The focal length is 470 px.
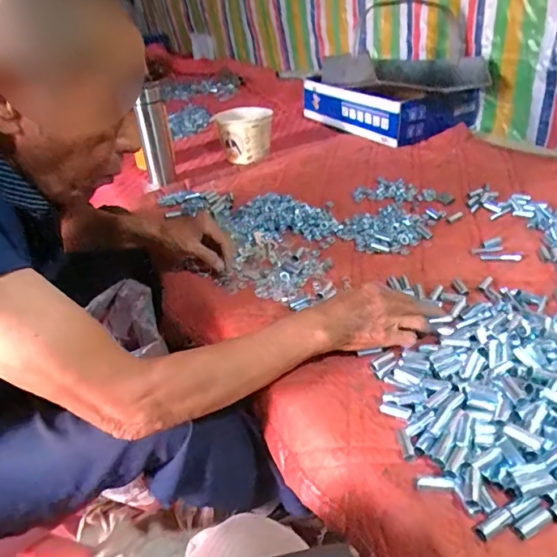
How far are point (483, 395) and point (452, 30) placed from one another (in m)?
1.070

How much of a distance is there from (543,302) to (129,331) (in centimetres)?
74.3

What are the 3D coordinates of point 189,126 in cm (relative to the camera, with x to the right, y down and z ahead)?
(-32.3, -54.8, 168.4)

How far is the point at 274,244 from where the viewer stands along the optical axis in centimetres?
84.4

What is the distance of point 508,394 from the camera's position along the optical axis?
0.486m

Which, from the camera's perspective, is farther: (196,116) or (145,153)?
(196,116)

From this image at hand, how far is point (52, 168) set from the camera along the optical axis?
48.7 cm

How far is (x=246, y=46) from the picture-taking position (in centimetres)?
236.7

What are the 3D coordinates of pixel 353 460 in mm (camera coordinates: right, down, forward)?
(78, 189, 484)

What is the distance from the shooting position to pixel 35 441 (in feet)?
1.840

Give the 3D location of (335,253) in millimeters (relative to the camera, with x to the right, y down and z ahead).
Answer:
(98, -43, 805)

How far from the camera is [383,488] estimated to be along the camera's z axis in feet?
1.490

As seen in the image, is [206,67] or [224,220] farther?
[206,67]

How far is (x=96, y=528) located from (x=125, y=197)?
2.237 ft

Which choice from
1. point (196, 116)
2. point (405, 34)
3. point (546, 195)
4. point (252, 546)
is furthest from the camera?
point (196, 116)

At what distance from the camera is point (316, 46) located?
1.813 meters

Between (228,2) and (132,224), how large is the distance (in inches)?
77.95

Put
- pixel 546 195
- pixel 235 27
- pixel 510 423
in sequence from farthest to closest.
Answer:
pixel 235 27 → pixel 546 195 → pixel 510 423

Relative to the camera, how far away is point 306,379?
56.9 cm

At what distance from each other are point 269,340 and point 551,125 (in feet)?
3.277

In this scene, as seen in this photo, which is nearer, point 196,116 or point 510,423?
point 510,423

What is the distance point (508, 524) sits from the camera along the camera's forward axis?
406 millimetres

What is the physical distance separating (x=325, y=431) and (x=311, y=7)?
5.529ft
